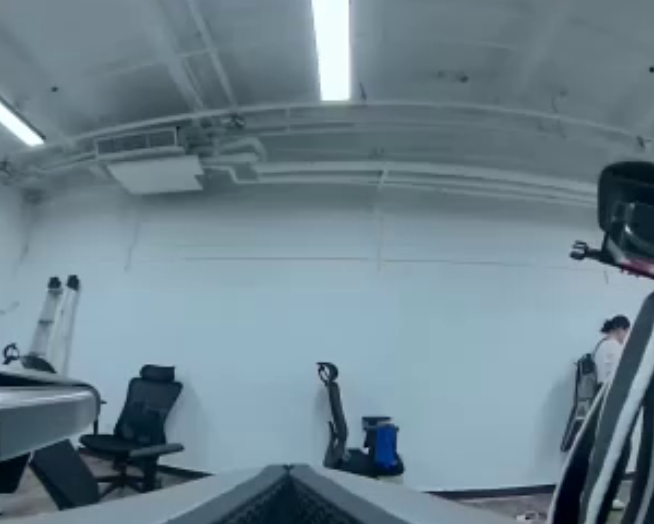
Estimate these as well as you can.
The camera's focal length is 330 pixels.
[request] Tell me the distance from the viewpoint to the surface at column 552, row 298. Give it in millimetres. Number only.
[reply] 2887
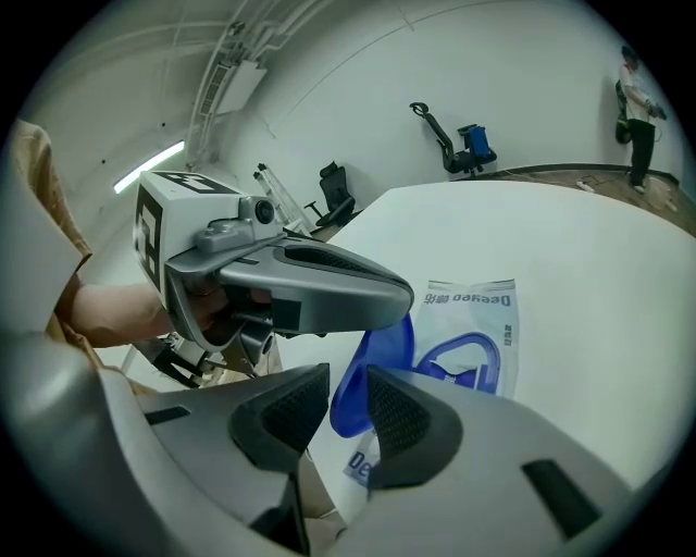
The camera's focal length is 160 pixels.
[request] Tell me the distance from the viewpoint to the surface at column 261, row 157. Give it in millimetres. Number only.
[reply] 2419
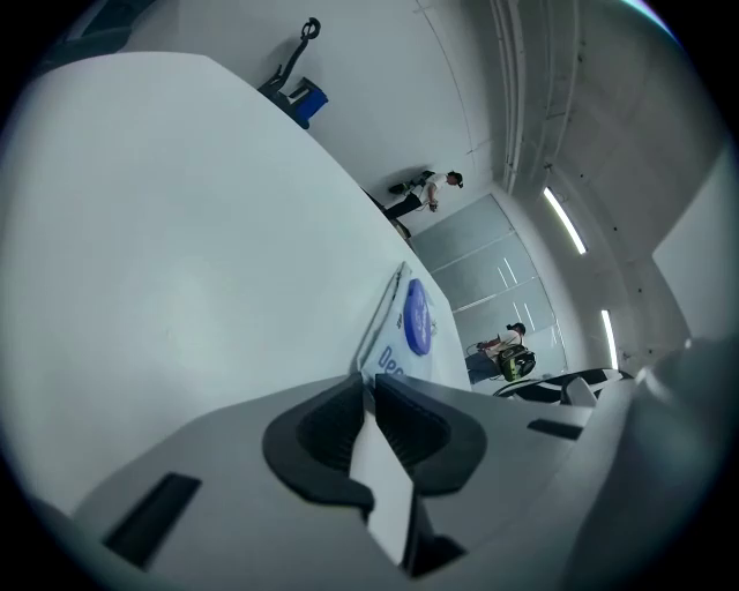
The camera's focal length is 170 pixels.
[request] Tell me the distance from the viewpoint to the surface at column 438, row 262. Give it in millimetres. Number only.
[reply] 3955
